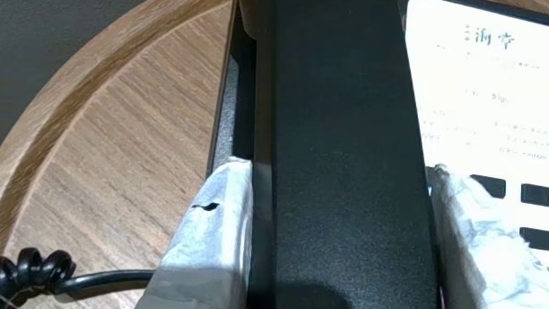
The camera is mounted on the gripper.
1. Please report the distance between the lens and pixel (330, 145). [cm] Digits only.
10.9
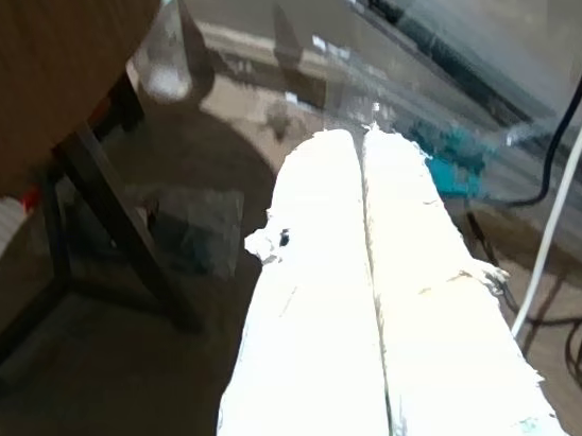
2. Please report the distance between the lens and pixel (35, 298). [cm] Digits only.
71.6
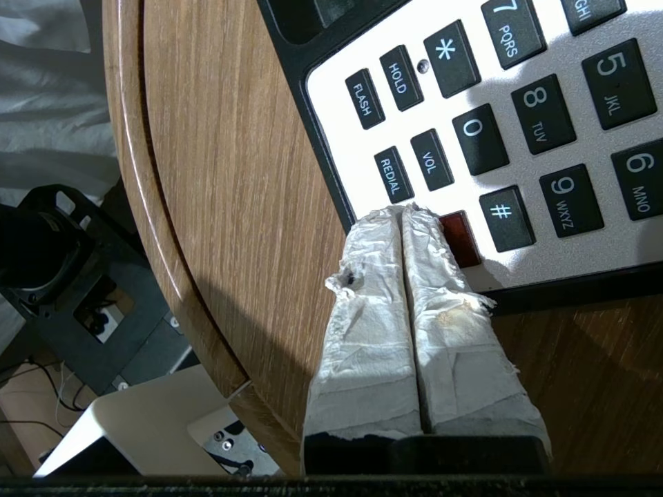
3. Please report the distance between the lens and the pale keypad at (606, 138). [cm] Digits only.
8.8
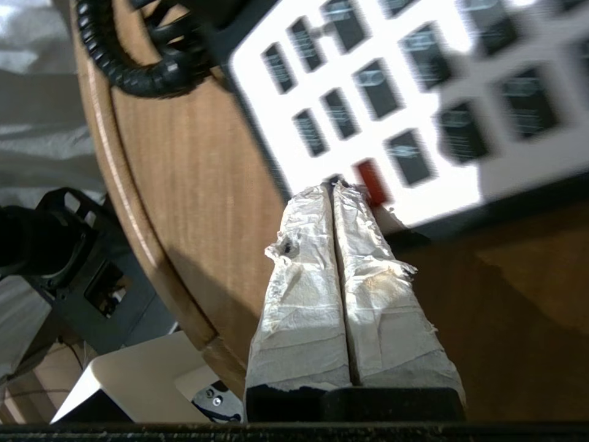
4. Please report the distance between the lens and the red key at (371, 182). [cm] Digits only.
11.6
